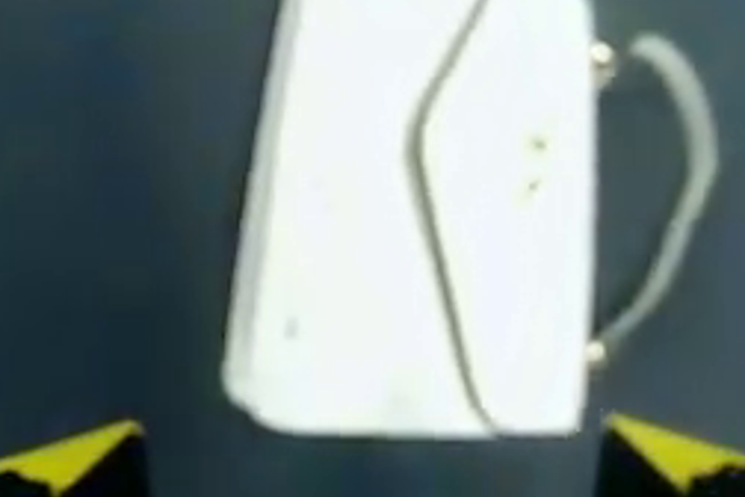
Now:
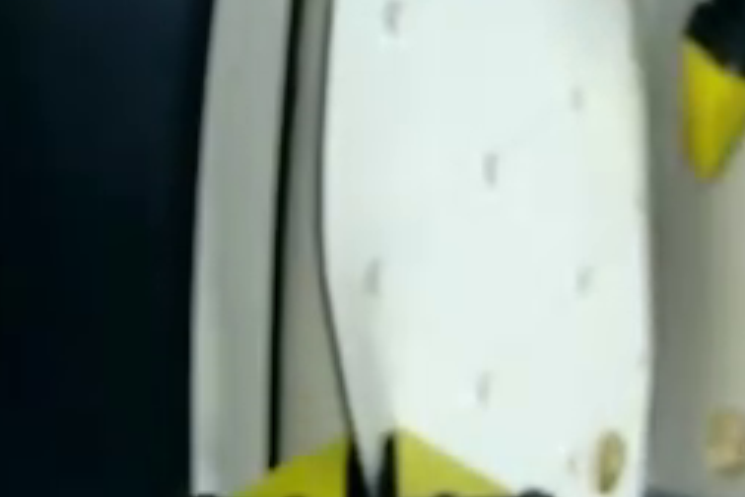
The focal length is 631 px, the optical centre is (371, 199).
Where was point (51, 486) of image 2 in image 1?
[159, 316]
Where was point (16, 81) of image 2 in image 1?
[167, 105]
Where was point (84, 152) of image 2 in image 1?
[202, 142]
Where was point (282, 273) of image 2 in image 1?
hidden
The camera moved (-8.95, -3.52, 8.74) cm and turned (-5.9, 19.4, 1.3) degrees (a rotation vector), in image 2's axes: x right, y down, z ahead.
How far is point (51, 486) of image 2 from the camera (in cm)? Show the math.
Match in image 1: (159, 316)
Lens distortion: too large to triangulate
Depth by eye ≈ 11.3 cm
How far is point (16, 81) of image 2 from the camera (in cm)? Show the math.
Match in image 1: (167, 105)
Lens distortion: too large to triangulate
Depth by eye ≈ 12.0 cm
